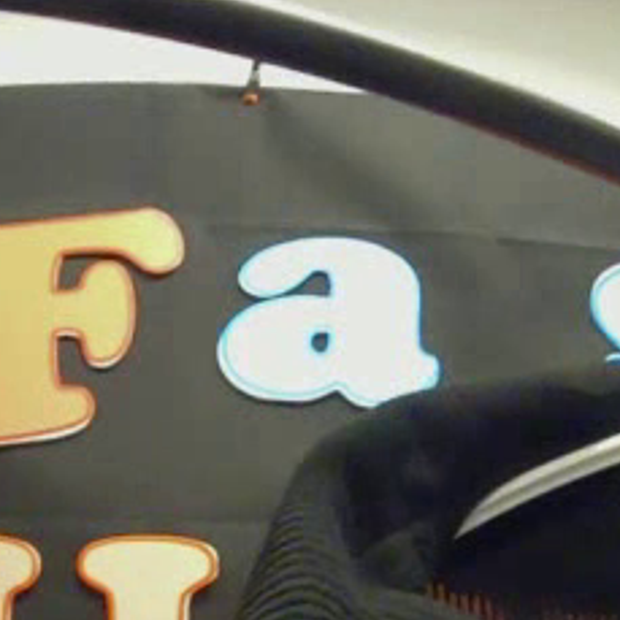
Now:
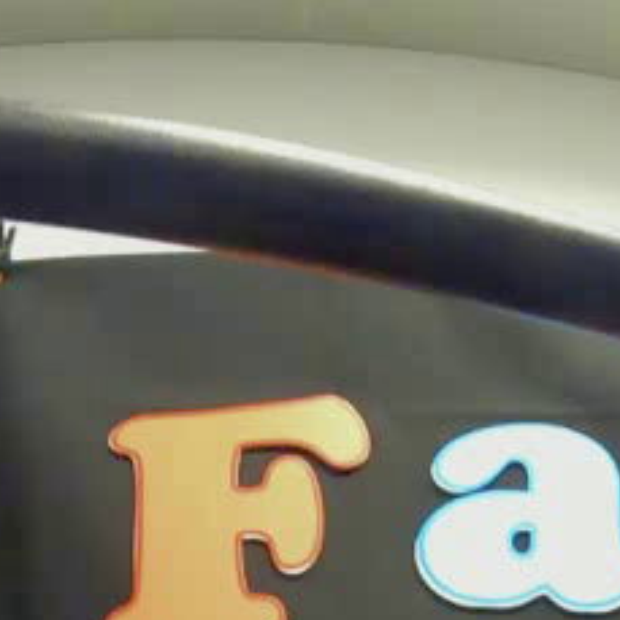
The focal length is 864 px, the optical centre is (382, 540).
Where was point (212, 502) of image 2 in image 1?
[31, 303]
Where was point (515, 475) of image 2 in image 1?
[319, 282]
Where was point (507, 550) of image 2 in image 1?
[305, 350]
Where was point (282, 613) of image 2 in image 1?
[90, 402]
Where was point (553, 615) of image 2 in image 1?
[344, 409]
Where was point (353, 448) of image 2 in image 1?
[167, 255]
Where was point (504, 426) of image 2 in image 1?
[313, 239]
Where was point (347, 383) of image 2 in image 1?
[168, 198]
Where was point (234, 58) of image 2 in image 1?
out of view
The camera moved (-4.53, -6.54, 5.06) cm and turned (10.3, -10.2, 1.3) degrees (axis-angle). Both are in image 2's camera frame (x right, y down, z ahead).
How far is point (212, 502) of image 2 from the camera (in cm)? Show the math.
Match in image 1: (31, 303)
Lens distortion: too large to triangulate
Estimated depth ≈ 81.8 cm
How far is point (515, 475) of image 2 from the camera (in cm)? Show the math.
Match in image 1: (319, 282)
Lens distortion: too large to triangulate
Estimated depth ≈ 84.8 cm
